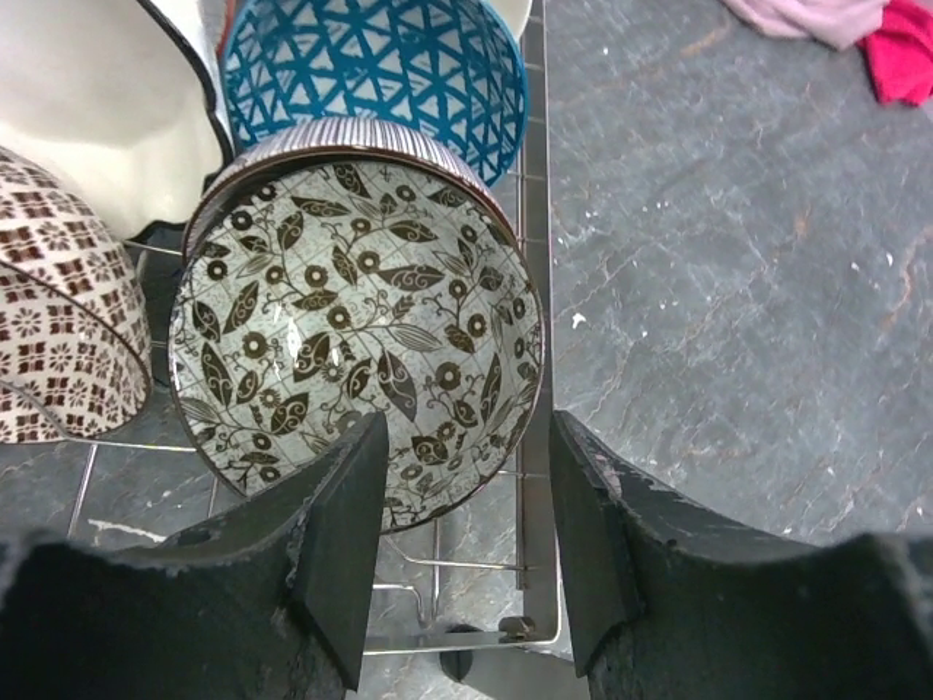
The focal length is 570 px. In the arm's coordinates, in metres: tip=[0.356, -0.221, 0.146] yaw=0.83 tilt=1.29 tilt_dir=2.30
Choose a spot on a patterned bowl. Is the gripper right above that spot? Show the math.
Patterned bowl: at (357, 283)
Going straight down, the gripper lands at: (418, 460)
Offset right in the picture ≈ -0.026 m
Offset up in the picture ≈ 0.060 m
Picture right, in the arm's axes = (cos(yaw), sin(yaw)) = (cos(0.83), sin(0.83)) = (0.675, 0.738)
Picture up, in the arm's axes = (-sin(yaw), cos(yaw)) = (-0.738, 0.675)
Move = offset right × picture right + offset up × picture up = -0.026 × (0.675, 0.738) + 0.060 × (-0.738, 0.675) = (-0.062, 0.021) m
Target = tip + move = (0.356, -0.221) + (-0.062, 0.021) = (0.294, -0.200) m
Length of the move = √((-0.062)² + 0.021²) = 0.065 m
Lined up (within 0.02 m)? 0.065 ≥ 0.02, so no
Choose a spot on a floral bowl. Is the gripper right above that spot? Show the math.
Floral bowl: at (98, 346)
Going straight down, the gripper lands at: (418, 460)
Offset right in the picture ≈ -0.107 m
Offset up in the picture ≈ 0.034 m
Picture right, in the arm's axes = (cos(yaw), sin(yaw)) = (cos(0.83), sin(0.83)) = (0.675, 0.738)
Picture up, in the arm's axes = (-sin(yaw), cos(yaw)) = (-0.738, 0.675)
Move = offset right × picture right + offset up × picture up = -0.107 × (0.675, 0.738) + 0.034 × (-0.738, 0.675) = (-0.097, -0.056) m
Target = tip + move = (0.356, -0.221) + (-0.097, -0.056) = (0.259, -0.277) m
Length of the move = √((-0.097)² + (-0.056)²) = 0.112 m
Lined up (within 0.02 m)? 0.112 ≥ 0.02, so no
